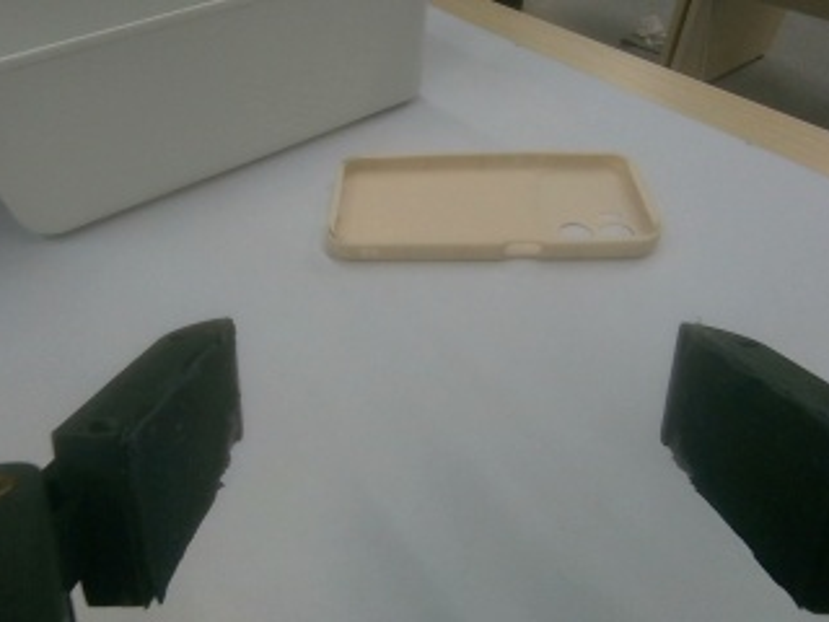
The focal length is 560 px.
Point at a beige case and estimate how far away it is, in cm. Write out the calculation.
Location: (490, 206)
Edges: (335, 206), (651, 206)
Size in pixels = 651 - 335 = 316 px
Physical size ≈ 16.7 cm
Distance = focal length · physical size / size in pixels = 560 · 16.7 / 316 = 29.6 cm
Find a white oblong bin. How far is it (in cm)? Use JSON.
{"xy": [104, 99], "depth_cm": 26.9}
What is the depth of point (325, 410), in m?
0.222
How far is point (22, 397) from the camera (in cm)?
23.1
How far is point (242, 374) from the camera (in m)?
0.237
